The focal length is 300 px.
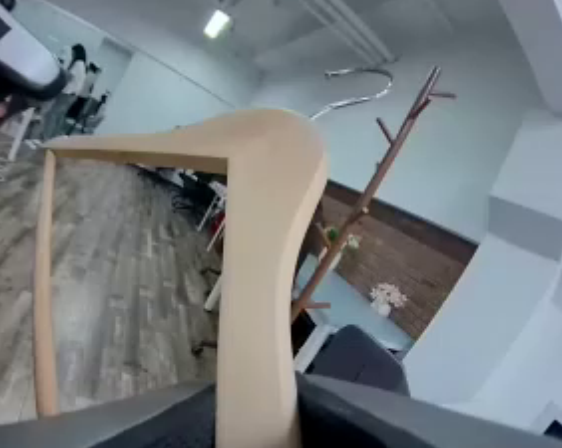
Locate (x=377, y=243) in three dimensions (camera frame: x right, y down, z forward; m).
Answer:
(0.710, 0.146, 2.162)

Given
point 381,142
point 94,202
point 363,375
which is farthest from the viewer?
point 94,202

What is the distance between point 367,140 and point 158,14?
4.42m

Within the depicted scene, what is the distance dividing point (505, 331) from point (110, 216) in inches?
127.74

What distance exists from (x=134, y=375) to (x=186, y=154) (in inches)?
59.31

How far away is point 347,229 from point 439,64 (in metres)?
2.11

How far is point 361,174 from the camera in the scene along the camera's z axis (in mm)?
2462

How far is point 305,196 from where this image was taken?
117mm

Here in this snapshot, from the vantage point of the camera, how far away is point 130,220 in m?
3.03

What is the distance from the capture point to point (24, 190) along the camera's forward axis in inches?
85.23

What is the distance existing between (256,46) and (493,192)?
15.781 feet

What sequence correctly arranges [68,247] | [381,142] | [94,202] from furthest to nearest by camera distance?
[94,202] → [381,142] → [68,247]

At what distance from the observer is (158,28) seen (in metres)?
4.42

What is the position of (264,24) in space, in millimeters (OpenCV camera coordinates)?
(-230, -2975, 4011)

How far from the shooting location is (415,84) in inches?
91.26

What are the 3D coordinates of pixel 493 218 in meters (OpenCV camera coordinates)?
(1.048, -0.030, 1.325)

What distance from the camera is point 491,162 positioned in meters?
1.56

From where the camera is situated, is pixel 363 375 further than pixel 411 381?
No

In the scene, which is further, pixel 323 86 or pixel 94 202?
pixel 323 86

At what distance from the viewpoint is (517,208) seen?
1.17 meters

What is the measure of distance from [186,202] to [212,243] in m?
1.41

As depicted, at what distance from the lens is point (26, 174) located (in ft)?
8.01
